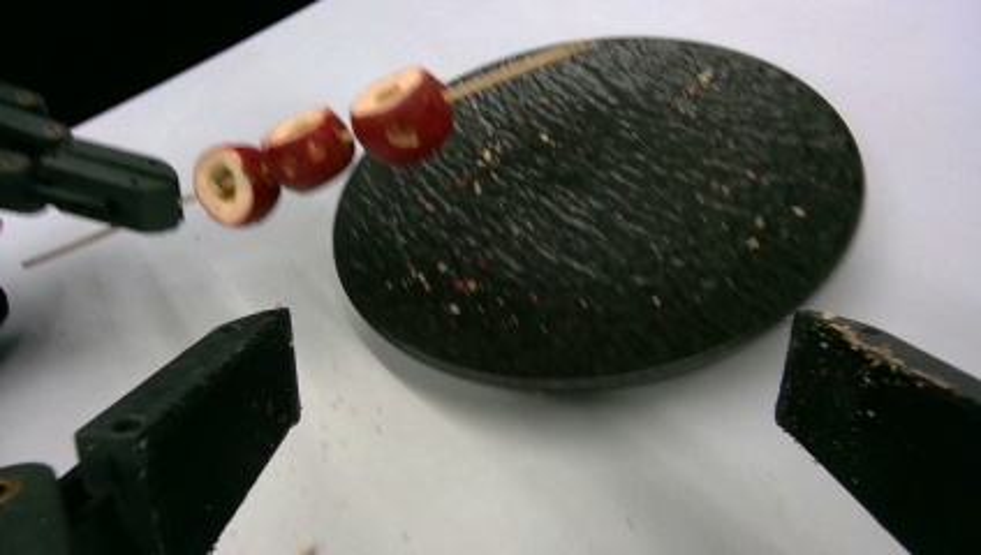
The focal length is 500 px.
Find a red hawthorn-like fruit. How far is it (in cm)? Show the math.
Location: (399, 109)
Edge pixels: (359, 140), (445, 97)
Apparent size = √((445 − 359)² + (140 − 97)²) = 96 px
Actual size ≈ 3.0 cm
Depth = focal length × actual size / apparent size = 500 × 3.0 / 96 = 15.6 cm
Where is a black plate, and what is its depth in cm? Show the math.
Location: (621, 223)
Edge pixels: (369, 323), (841, 120)
Apparent size = √((841 − 369)² + (323 − 120)²) = 514 px
Actual size ≈ 19.3 cm
Depth = focal length × actual size / apparent size = 500 × 19.3 / 514 = 18.8 cm
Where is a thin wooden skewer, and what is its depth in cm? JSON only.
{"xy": [510, 72], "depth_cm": 26.6}
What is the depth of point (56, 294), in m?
0.281
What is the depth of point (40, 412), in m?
0.223
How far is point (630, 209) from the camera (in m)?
0.206
